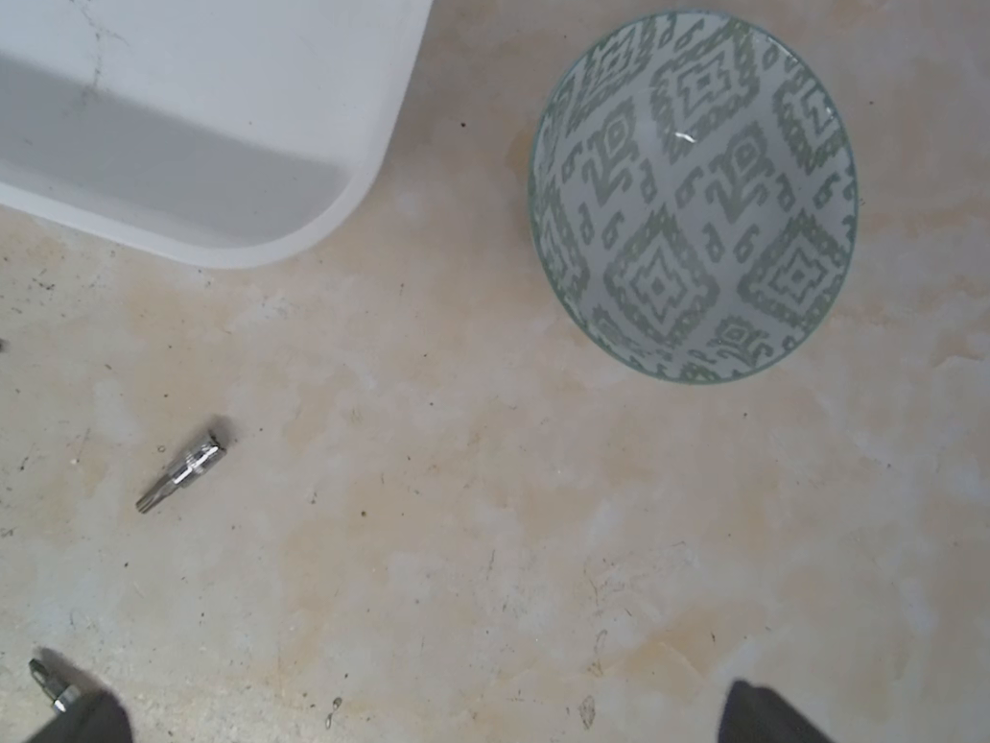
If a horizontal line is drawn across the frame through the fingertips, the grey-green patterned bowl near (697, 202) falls above it.
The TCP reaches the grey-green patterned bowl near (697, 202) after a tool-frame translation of 10.7 centimeters right, 1.4 centimeters up and 19.5 centimeters forward.
